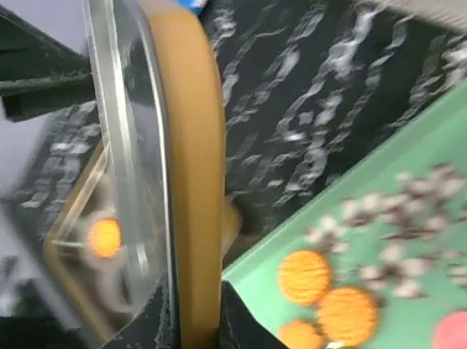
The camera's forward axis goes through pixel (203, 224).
I need the 3D location of the orange cookie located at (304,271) in the camera's coordinate frame (x forward, y right, z down). What is it in cm? Answer: (41.8, 8.7, 4.1)
